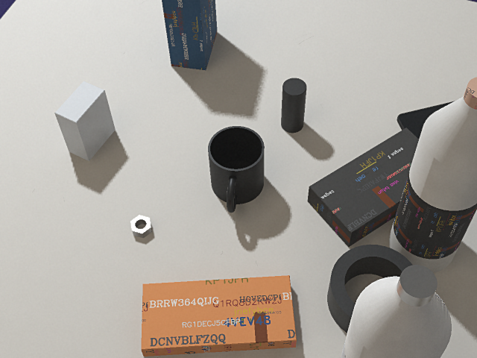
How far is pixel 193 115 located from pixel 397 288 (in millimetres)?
569

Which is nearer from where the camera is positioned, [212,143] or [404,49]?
[212,143]

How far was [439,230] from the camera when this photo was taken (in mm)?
822

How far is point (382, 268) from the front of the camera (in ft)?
2.934

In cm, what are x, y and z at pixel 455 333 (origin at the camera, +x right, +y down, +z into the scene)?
(26.9, 19.1, 86.6)

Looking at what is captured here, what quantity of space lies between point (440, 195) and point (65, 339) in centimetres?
48.8

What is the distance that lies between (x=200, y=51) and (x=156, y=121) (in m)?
0.131

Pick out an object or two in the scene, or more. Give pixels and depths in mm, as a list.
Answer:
- cylinder (293, 104): 997 mm
- box (86, 121): 977 mm

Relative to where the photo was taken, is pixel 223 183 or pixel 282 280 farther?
pixel 223 183

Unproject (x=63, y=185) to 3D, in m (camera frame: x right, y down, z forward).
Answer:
(-0.253, 0.009, 1.006)

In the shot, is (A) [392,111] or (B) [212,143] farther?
(A) [392,111]

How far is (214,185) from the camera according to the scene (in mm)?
973

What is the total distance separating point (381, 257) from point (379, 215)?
0.070 metres

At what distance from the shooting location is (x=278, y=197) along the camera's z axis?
38.83 inches

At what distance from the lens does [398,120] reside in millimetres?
1052

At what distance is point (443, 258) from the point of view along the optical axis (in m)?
0.883

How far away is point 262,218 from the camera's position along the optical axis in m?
0.966

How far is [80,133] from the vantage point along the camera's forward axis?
97.6 cm
